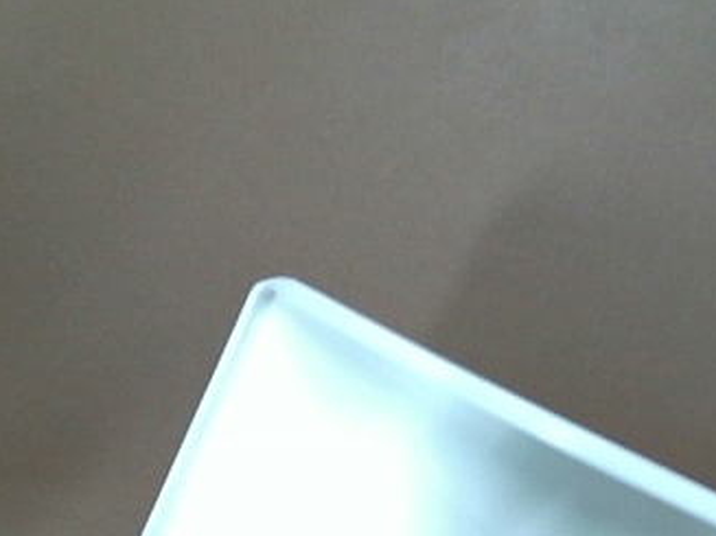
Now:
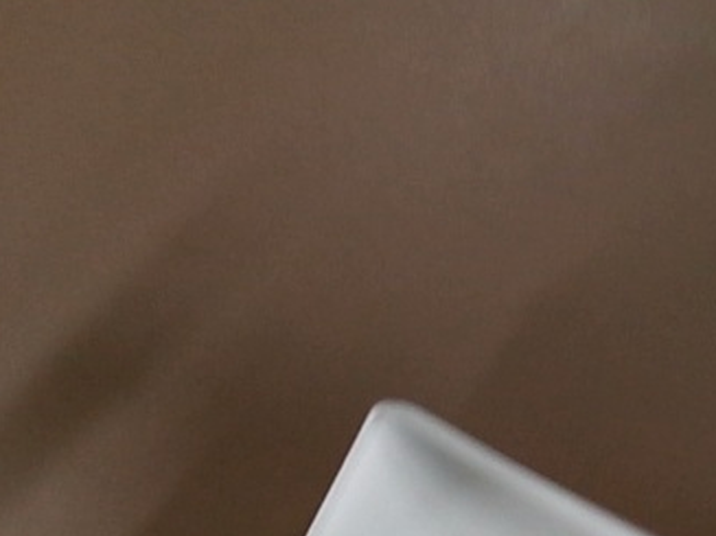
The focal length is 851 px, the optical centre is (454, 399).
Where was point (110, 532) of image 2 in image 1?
[49, 464]
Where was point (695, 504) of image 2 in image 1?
[691, 421]
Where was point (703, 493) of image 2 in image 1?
[701, 408]
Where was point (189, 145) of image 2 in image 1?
[113, 35]
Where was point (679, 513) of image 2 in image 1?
[674, 431]
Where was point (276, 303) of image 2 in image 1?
[216, 207]
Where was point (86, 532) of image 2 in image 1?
[24, 465]
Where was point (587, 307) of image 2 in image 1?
[562, 200]
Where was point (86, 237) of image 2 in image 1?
[7, 142]
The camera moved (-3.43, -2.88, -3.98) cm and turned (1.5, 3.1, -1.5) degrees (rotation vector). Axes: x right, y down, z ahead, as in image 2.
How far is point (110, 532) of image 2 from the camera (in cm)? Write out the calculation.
In image 1: (49, 464)
Lens distortion: small
With the camera's turn undone = (49, 464) rotated by (-1.5, -3.1, 1.5) degrees = (-12, 477)
Disparity in x = -12 - 110 = -122 px
Pixels from centre = -12 - 454 = -466 px
Depth = (focal length * move right - pixels from centre * move ahead) / disparity = (851 * (-3.43) - (-466) * (-3.98)) / (-122) = (-2918.93 - 1854.68) / (-122) = -4773.61 / (-122) = 39.1 cm
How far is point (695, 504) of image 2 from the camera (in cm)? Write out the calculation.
In image 1: (691, 421)
Lens distortion: small
With the camera's turn undone = (691, 421) rotated by (-1.5, -3.1, 1.5) degrees = (641, 448)
Disparity in y = 448 - 504 = -56 px
Pixels from centre = 448 - 399 = 49 px
Depth = (focal length * move down - pixels from centre * move ahead) / disparity = (851 * (-2.88) - 49 * (-3.98)) / (-56) = (-2450.88 - (-195.02)) / (-56) = -2255.86 / (-56) = 40.3 cm
